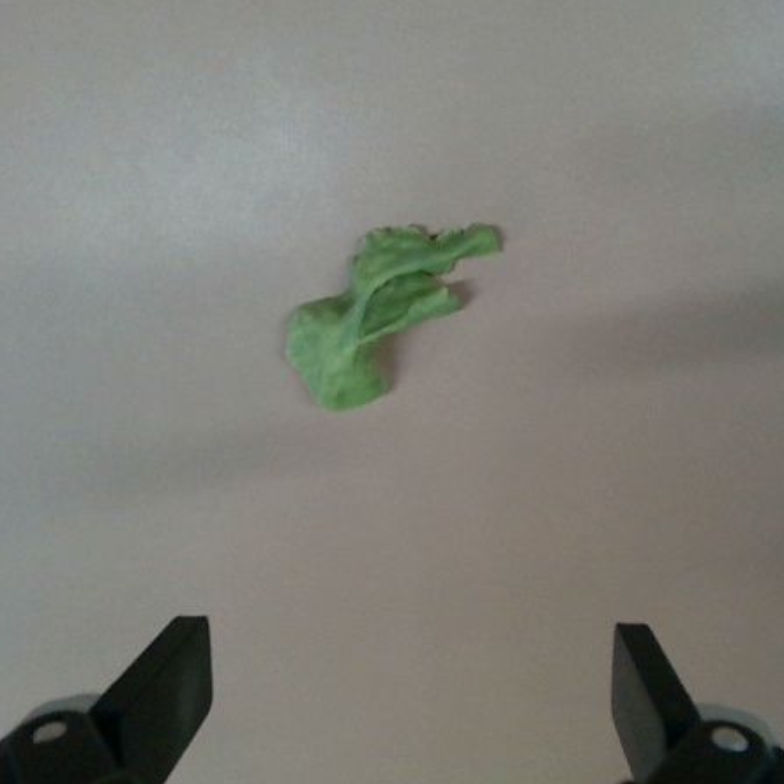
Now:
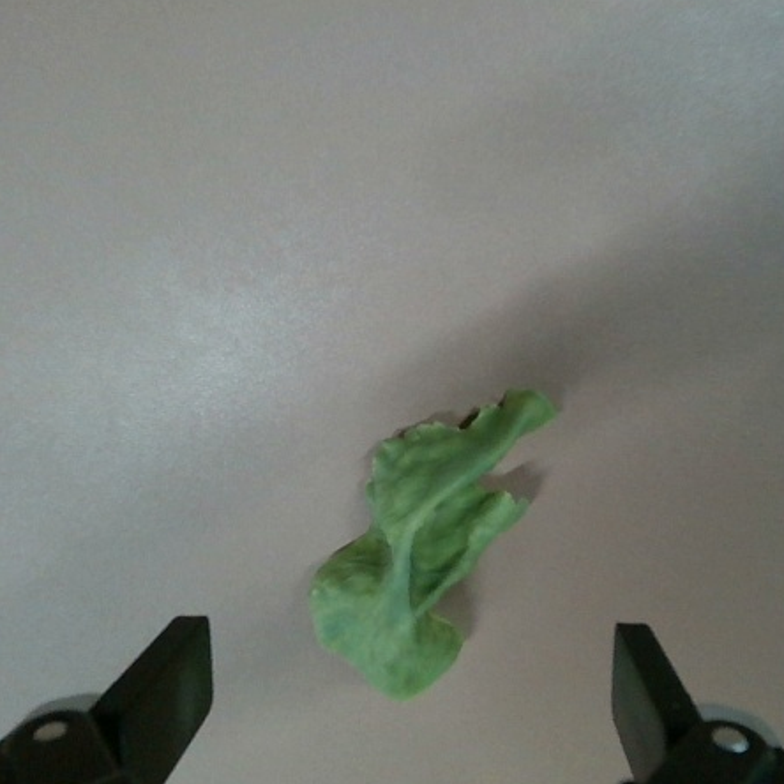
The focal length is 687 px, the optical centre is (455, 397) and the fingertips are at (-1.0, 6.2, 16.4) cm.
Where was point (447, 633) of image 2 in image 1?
[376, 374]
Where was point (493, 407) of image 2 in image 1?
[456, 231]
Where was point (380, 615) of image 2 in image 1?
[335, 337]
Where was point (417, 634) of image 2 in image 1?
[355, 359]
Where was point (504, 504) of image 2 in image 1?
[440, 295]
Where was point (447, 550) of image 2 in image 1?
[393, 313]
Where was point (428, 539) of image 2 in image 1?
[383, 303]
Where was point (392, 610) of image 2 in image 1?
[344, 336]
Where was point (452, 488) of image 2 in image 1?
[410, 268]
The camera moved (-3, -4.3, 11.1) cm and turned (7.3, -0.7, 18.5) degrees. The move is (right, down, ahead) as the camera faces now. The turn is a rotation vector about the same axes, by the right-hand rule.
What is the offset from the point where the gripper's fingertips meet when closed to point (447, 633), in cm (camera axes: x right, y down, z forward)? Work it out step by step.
In image 1: (376, 374)
Lens distortion: small
Corrected for the turn = (376, 374) rotated by (-7.3, 0.7, -18.5) degrees = (395, 485)
Disparity in y = 485 - 633 = -148 px
Pixels from centre = 485 - 397 = 88 px
Depth = (focal length × move down - pixels from centre × move ahead) / disparity = (687 × (-4.3) - 88 × 11.1) / (-148) = (-2954.1 - 976.8) / (-148) = -3930.9 / (-148) = 26.6 cm
Right of the camera = (x - centre x) × depth / focal length = (447 - 455) × 26.6 / 687 = -0.3 cm
Down from the camera = (y - centre y) × depth / focal length = (633 - 397) × 26.6 / 687 = 9.1 cm
From the fingertips = (right, down, depth) - fingertips = (-0.3, 9.1, 26.6) - (-1.0, 6.2, 16.4) = (0.7, 2.9, 10.2) cm
Would closing now pinch that exact spot? no
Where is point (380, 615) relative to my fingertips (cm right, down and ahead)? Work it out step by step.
In image 1: (335, 337)
Lens distortion: small
Corrected for the turn = (335, 337) rotated by (-7.3, 0.7, -18.5) degrees = (345, 463)
Disparity in y = 463 - 615 = -152 px
Pixels from centre = 463 - 397 = 66 px
Depth = (focal length × move down - pixels from centre × move ahead) / disparity = (687 × (-4.3) - 66 × 11.1) / (-152) = (-2954.1 - 732.6) / (-152) = -3686.7 / (-152) = 24.3 cm
Right of the camera = (x - centre x) × depth / focal length = (380 - 455) × 24.3 / 687 = -2.7 cm
Down from the camera = (y - centre y) × depth / focal length = (615 - 397) × 24.3 / 687 = 7.7 cm
From the fingertips = (right, down, depth) - fingertips = (-2.7, 7.7, 24.3) - (-1.0, 6.2, 16.4) = (-1.7, 1.5, 7.9) cm
Would closing now pinch that exact spot? no
